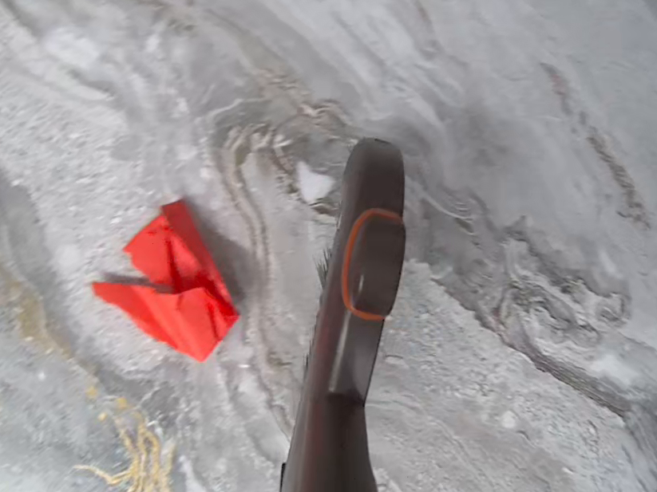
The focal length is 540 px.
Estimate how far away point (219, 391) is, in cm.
27.7
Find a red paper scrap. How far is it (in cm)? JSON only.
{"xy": [187, 313], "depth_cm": 25.2}
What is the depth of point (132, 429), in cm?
26.5
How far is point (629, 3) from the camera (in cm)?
34.9
